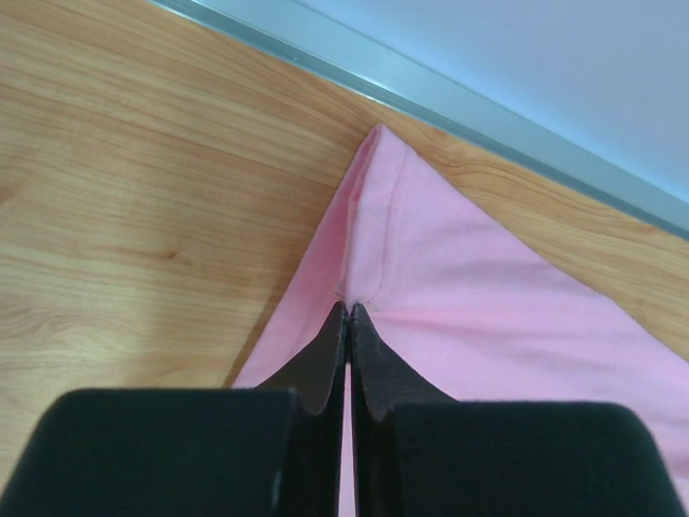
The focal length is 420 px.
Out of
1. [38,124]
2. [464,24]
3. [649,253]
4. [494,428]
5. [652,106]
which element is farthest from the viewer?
[649,253]

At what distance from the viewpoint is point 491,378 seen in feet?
0.792

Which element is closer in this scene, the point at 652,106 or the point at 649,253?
the point at 652,106

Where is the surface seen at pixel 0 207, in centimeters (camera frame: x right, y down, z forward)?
(-12.4, -1.9, 14.7)

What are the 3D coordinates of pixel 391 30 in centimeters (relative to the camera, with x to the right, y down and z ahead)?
(1.8, -10.7, 19.4)

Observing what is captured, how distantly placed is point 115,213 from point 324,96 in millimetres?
103

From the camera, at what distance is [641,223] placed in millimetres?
301

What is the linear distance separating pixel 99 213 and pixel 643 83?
244mm

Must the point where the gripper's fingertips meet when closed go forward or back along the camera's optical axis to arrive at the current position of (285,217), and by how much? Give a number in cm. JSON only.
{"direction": "forward", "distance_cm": 4.1}

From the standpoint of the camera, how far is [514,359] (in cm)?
24.7

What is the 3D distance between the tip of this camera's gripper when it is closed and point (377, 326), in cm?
5.5

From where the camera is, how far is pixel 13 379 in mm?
151

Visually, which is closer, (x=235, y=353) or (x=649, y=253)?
(x=235, y=353)

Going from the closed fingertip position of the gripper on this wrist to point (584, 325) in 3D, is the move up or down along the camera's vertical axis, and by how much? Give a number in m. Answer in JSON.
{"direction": "down", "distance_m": 0.021}

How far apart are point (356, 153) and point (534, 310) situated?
140mm

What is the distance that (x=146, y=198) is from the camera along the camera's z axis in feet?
0.544

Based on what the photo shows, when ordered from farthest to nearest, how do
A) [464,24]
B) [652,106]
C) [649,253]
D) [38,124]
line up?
[649,253]
[652,106]
[464,24]
[38,124]

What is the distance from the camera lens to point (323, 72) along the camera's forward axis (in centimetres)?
19.5

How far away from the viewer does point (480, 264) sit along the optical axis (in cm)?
22.5

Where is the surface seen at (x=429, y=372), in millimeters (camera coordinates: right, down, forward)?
(40, 58, 220)

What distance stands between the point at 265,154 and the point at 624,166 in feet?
0.805

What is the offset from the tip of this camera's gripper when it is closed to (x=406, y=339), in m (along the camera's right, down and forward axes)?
(0.029, 0.019, 0.063)

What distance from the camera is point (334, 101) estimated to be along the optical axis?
19.6 cm

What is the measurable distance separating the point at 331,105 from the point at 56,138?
0.111 metres

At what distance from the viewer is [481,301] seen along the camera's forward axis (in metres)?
0.228

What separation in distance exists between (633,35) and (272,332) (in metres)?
0.192

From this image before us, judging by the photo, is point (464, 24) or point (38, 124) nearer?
point (38, 124)
